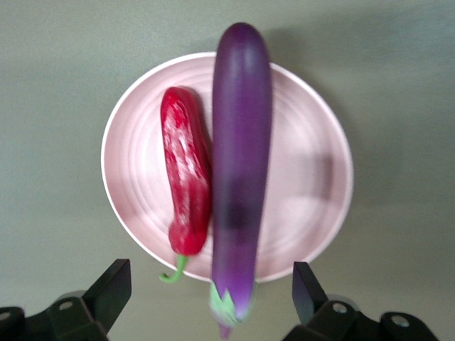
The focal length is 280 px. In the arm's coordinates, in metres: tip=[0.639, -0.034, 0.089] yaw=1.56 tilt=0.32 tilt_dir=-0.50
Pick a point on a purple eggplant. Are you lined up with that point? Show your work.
Purple eggplant: pixel (242, 177)
Where the gripper would land: (223, 239)
Error right in the image ~ 0.013 m
Error up in the image ~ 0.050 m
Image right, in the arm's axes = (cos(yaw), sin(yaw)) = (cos(1.56), sin(1.56)) = (0.011, 1.000)
Image up, in the arm's axes = (-sin(yaw), cos(yaw)) = (-1.000, 0.011)
Move = error right * image right + error up * image up = 0.013 * (0.011, 1.000) + 0.050 * (-1.000, 0.011) = (-0.050, 0.014) m
New position = tip + move = (0.639, -0.034) + (-0.050, 0.014) = (0.589, -0.020) m
Length of the move = sqrt((-0.050)**2 + 0.014**2) = 0.052 m
Lined up (within 0.02 m)? 0.052 >= 0.02, so no
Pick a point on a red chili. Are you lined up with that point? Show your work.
Red chili: pixel (187, 170)
Where the gripper would land: (223, 239)
Error right in the image ~ -0.029 m
Error up in the image ~ 0.047 m
Image right, in the arm's axes = (cos(yaw), sin(yaw)) = (cos(1.56), sin(1.56)) = (0.011, 1.000)
Image up, in the arm's axes = (-sin(yaw), cos(yaw)) = (-1.000, 0.011)
Move = error right * image right + error up * image up = -0.029 * (0.011, 1.000) + 0.047 * (-1.000, 0.011) = (-0.047, -0.028) m
New position = tip + move = (0.639, -0.034) + (-0.047, -0.028) = (0.592, -0.062) m
Length of the move = sqrt((-0.047)**2 + (-0.028)**2) = 0.055 m
Lined up (within 0.02 m)? 0.055 >= 0.02, so no
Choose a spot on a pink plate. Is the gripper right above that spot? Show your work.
Pink plate: pixel (305, 177)
Where the gripper would land: (223, 239)
Error right in the image ~ 0.061 m
Error up in the image ~ 0.031 m
Image right, in the arm's axes = (cos(yaw), sin(yaw)) = (cos(1.56), sin(1.56)) = (0.011, 1.000)
Image up, in the arm's axes = (-sin(yaw), cos(yaw)) = (-1.000, 0.011)
Move = error right * image right + error up * image up = 0.061 * (0.011, 1.000) + 0.031 * (-1.000, 0.011) = (-0.030, 0.061) m
New position = tip + move = (0.639, -0.034) + (-0.030, 0.061) = (0.609, 0.027) m
Length of the move = sqrt((-0.030)**2 + 0.061**2) = 0.068 m
Lined up (within 0.02 m)? 0.068 >= 0.02, so no
